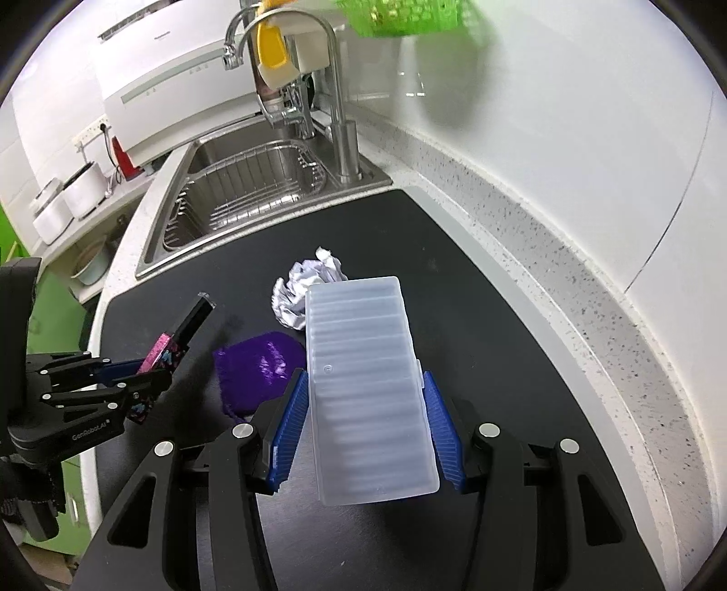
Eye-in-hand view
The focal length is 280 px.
Input: What is the range offset of point <428, 301> behind the translucent white plastic case at pixel <367, 386>?
Output: 12.7cm
Input: What is the range offset of point <223, 165> behind point <309, 299>?
Output: 38.5cm
Input: What is the range offset of point <439, 153> behind point <441, 527>?
Output: 18.1cm
